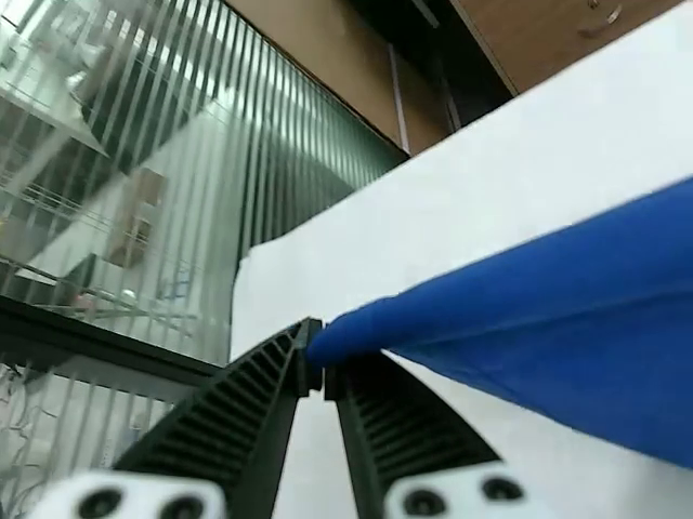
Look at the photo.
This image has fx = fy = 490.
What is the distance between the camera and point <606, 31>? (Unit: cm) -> The estimated depth of point <606, 31> from the camera is 114.3 centimeters.
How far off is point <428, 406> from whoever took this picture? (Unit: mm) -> Point <428, 406> has a depth from the camera of 97 millimeters.
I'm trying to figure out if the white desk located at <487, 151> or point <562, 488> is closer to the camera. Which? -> Comparing the white desk located at <487, 151> and point <562, 488>, the smaller distance from the camera belongs to point <562, 488>.
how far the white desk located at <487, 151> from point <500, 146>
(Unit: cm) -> The white desk located at <487, 151> and point <500, 146> sit about 1.4 centimeters from each other.
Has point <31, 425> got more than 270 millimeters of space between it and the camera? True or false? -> True
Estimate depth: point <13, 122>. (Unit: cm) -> Relative to the camera, point <13, 122> sits at a depth of 62.3 centimeters.
